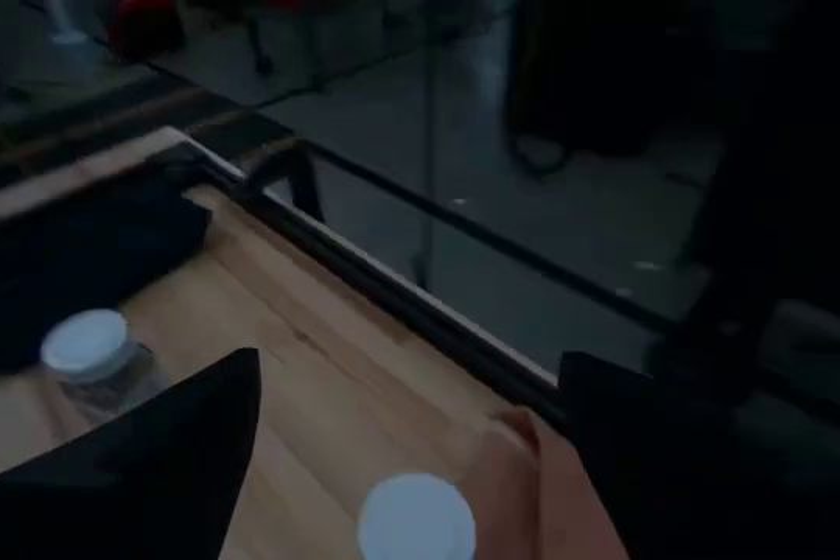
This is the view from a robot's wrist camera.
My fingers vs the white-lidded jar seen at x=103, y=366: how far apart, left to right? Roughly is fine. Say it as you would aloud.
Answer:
Fifteen centimetres to the left
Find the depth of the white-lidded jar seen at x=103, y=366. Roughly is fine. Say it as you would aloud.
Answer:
Twenty-seven centimetres
